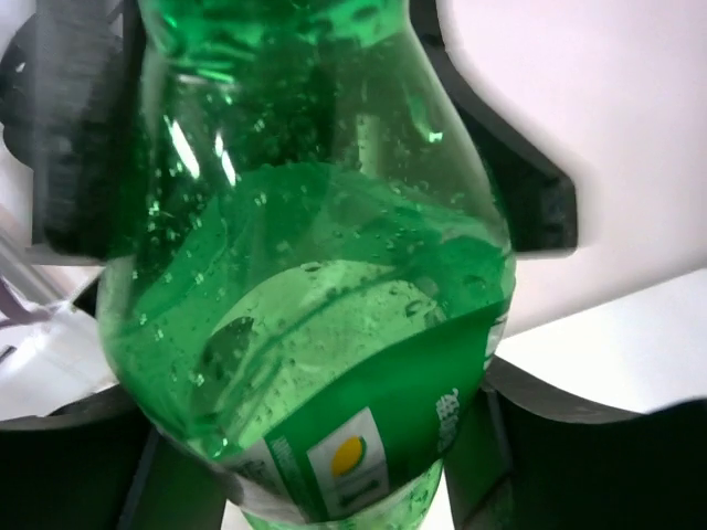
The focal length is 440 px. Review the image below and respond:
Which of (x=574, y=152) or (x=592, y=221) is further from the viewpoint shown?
(x=592, y=221)

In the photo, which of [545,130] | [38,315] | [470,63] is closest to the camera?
[38,315]

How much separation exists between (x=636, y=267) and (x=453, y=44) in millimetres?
451

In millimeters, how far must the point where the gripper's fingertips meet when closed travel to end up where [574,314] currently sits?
645

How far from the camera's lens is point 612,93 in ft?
1.810

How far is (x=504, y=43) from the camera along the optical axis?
1.687ft

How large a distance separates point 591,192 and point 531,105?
0.530 feet

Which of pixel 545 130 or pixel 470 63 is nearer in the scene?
pixel 470 63

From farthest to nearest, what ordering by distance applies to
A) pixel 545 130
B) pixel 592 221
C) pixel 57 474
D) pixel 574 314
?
pixel 574 314 → pixel 592 221 → pixel 545 130 → pixel 57 474

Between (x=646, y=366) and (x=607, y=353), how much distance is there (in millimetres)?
50

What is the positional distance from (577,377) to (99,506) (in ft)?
2.203

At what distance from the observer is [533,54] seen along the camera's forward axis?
522 millimetres

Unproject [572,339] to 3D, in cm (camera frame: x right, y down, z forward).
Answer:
(32.6, 10.7, 65.2)

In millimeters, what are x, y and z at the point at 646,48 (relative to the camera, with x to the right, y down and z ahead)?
(356, -270, 529)

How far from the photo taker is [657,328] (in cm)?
60.9

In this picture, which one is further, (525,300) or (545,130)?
(525,300)

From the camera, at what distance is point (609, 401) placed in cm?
55.7

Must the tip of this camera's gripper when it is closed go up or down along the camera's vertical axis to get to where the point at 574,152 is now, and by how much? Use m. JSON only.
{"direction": "up", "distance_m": 0.175}

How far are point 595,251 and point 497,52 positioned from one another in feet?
1.100

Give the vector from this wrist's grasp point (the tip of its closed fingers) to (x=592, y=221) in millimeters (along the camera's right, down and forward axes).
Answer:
(353, -88, 487)

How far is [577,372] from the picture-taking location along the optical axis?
0.606m

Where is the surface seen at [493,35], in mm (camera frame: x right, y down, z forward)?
(162, -274, 509)

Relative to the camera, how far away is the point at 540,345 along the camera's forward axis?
2.187 feet

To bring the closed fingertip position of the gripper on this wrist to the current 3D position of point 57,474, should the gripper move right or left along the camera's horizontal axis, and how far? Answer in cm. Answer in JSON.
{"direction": "left", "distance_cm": 1.6}

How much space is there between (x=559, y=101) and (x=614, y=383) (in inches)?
14.81

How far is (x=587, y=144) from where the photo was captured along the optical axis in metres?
0.581

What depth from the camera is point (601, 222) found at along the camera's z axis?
0.638 m
